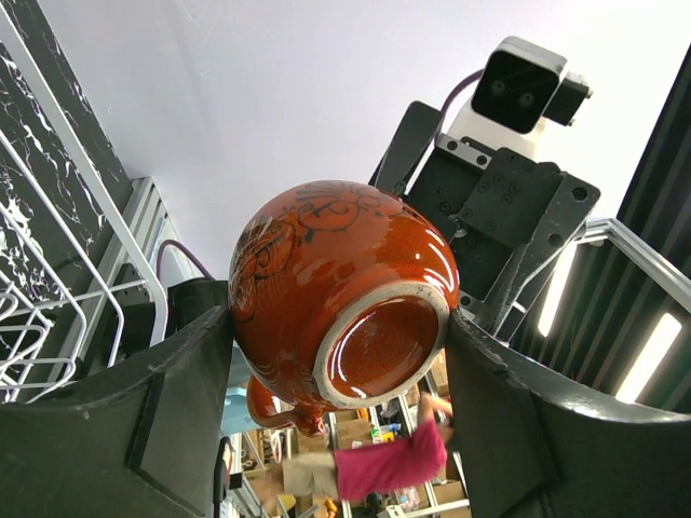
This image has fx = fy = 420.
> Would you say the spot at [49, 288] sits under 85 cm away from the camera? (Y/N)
Y
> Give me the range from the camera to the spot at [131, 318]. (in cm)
I'd say 48.4 cm.
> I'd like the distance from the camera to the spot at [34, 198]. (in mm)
Looks like 401 mm.
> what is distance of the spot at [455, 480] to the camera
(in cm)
Its depth is about 351.9 cm.
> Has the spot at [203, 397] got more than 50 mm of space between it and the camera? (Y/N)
Y
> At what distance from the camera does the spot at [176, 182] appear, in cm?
I'd say 72.9 cm.
